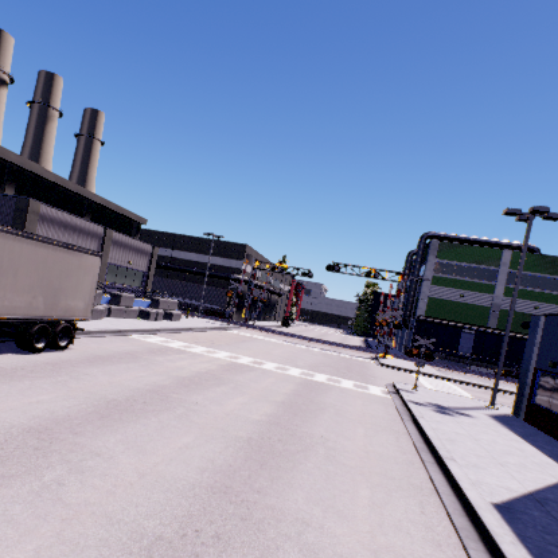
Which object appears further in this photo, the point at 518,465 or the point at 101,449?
the point at 518,465

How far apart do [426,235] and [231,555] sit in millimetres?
56386

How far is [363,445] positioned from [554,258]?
5226cm

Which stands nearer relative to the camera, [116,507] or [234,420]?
[116,507]

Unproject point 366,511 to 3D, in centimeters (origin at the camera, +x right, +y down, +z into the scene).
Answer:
(149, 407, 741)

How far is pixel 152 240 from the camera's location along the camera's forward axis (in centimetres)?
6328

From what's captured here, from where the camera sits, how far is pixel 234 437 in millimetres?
9801

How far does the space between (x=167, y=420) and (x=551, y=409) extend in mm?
16575

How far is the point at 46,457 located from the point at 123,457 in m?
1.29

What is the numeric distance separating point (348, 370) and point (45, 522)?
25.7m

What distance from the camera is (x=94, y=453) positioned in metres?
7.16

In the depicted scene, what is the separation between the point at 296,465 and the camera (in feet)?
29.1

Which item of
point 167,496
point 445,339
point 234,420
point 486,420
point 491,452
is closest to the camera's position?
point 167,496

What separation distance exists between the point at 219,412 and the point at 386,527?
5.89 meters

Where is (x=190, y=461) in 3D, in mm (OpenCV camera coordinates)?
(-1699, 3487, 7784)

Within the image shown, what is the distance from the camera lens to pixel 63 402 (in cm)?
956

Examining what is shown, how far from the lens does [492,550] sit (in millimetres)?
6816

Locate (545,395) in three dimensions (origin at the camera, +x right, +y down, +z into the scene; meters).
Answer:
(11.37, 5.17, 19.71)

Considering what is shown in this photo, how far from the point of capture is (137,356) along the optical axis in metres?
17.7

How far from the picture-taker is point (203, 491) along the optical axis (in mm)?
6708

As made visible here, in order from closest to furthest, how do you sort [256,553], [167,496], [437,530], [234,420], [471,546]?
1. [256,553]
2. [167,496]
3. [471,546]
4. [437,530]
5. [234,420]

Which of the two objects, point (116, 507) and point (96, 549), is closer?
point (96, 549)

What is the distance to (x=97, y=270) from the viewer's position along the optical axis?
16.9 metres
